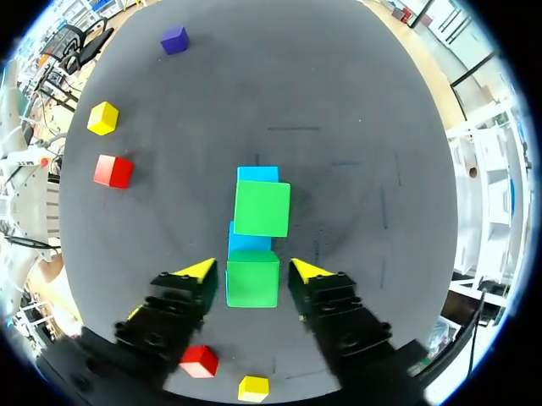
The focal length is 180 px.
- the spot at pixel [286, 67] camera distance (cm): 16.5
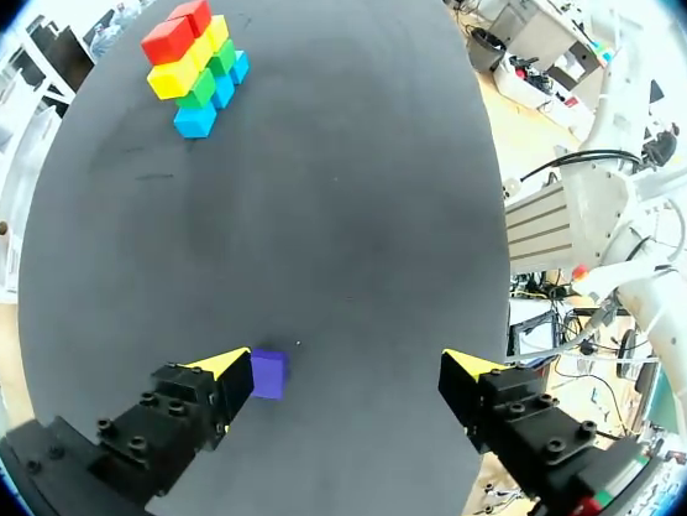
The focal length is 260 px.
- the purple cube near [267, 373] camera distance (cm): 16.3
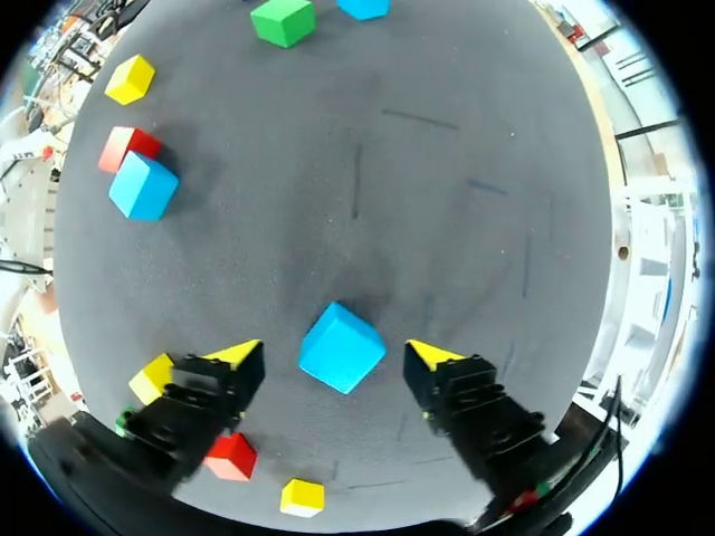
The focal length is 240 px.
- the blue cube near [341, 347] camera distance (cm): 9.5
